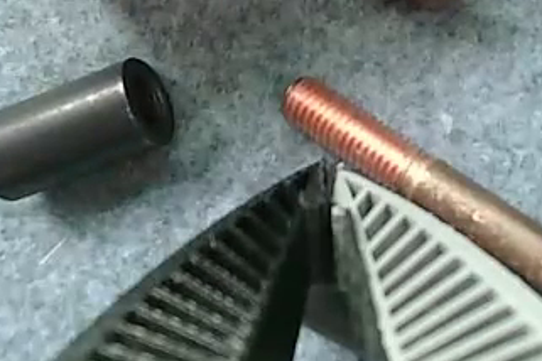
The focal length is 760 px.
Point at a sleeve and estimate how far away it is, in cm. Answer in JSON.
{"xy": [73, 129], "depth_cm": 13.7}
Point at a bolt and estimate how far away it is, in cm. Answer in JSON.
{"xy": [476, 215], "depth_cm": 12.7}
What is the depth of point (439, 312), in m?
0.095
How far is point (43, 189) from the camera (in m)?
0.145
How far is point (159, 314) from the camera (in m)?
0.095
